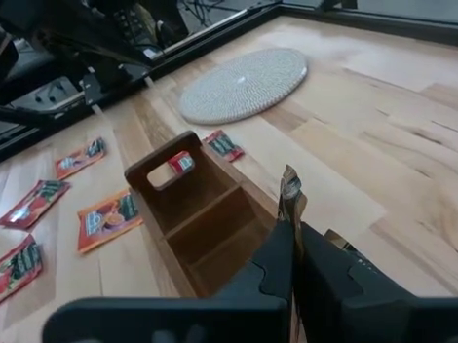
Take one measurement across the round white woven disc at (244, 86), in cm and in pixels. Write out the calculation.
True size: about 18.9 cm
Edge pixels: (179, 110), (305, 64)
Apparent size = sqrt((305 - 179)^2 + (110 - 64)^2) = 134 px
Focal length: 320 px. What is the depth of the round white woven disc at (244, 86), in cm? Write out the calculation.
Depth = focal length * true size / apparent size = 320 * 18.9 / 134 = 45.1 cm
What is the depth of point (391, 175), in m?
0.26
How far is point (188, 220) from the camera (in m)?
0.22
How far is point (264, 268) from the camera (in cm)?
7.1
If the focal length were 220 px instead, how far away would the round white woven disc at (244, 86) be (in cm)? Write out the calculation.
Depth = focal length * true size / apparent size = 220 * 18.9 / 134 = 31.0 cm
